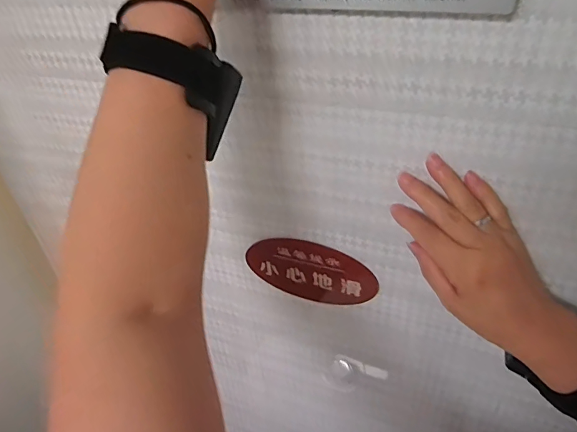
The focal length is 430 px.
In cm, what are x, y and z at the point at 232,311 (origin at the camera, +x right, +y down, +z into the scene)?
(-7.4, 12.6, 57.1)

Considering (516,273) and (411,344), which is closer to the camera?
(516,273)

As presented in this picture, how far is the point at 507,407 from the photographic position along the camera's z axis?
0.475 m

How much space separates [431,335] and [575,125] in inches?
9.97

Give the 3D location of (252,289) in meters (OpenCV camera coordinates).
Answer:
(-0.043, 0.089, 0.523)

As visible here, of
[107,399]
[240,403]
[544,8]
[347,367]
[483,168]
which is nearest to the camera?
[107,399]

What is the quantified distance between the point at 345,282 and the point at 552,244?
0.623 ft

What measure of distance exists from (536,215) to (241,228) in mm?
275

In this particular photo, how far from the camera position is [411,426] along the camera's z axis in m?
0.584

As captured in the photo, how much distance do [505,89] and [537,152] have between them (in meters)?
0.054

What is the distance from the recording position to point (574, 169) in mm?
308

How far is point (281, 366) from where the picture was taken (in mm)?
614

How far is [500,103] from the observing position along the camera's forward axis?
297 mm

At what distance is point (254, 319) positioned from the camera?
1.852 ft

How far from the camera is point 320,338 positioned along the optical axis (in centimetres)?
53.7

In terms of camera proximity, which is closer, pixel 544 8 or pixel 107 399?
pixel 107 399

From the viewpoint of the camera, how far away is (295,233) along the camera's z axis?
0.443m

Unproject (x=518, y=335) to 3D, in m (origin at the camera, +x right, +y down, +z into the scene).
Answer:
(0.169, 0.088, 0.318)

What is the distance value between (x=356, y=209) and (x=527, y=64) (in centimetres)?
17.2

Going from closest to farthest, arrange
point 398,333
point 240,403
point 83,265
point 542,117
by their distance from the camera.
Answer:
point 83,265, point 542,117, point 398,333, point 240,403

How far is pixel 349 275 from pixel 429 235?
4.99 inches

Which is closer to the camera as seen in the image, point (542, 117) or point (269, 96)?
point (542, 117)

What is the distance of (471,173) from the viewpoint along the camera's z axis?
1.080 feet
